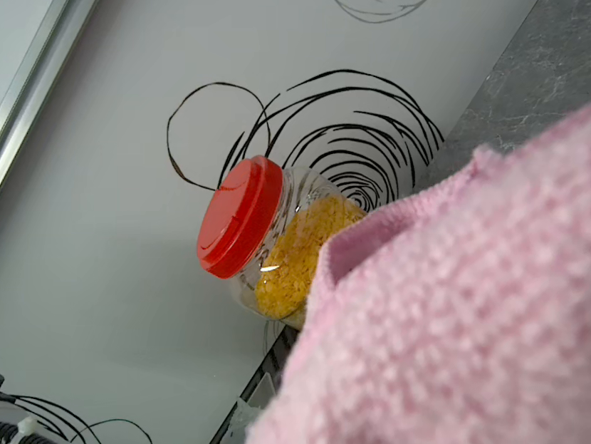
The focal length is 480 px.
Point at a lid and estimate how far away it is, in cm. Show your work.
Position in the image: (241, 210)
Opposite edges: (208, 270), (269, 160)
Size in the image = sqrt((269 - 208)**2 + (270 - 160)**2) = 126 px
Real size ~ 10.2 cm
Depth = focal length * real size / size in the image = 480 * 10.2 / 126 = 38.9 cm
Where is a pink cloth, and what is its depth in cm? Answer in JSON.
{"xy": [535, 439], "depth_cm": 4.2}
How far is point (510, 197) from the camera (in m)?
0.044
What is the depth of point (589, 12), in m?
0.469
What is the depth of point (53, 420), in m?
0.616
